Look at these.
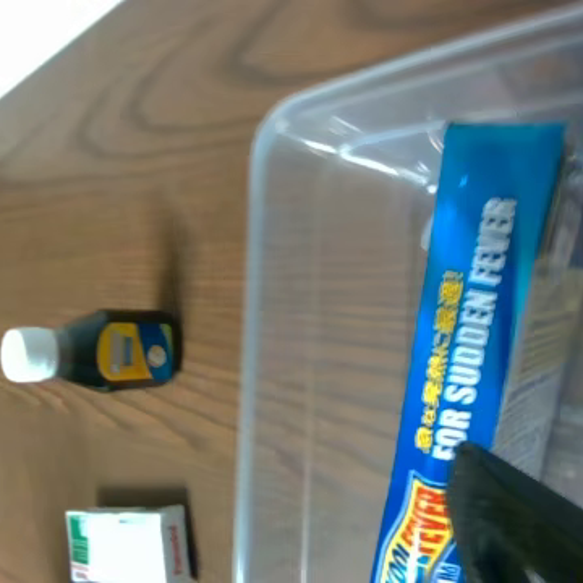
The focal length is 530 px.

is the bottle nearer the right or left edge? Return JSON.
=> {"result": "left"}
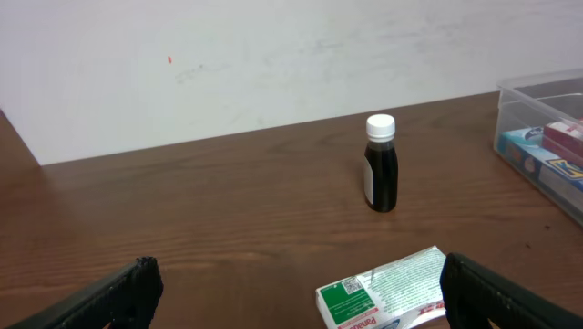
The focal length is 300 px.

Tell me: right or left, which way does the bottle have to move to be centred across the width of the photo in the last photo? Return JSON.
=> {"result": "left"}
